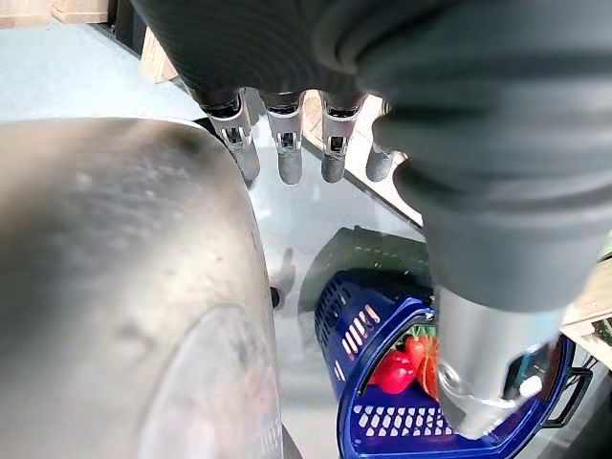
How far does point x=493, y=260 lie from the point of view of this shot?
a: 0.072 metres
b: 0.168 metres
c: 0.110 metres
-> a
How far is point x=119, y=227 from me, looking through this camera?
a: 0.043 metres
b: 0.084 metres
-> b
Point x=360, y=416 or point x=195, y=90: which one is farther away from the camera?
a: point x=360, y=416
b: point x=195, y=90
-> a
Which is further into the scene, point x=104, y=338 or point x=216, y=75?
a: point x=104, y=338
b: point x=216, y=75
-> b
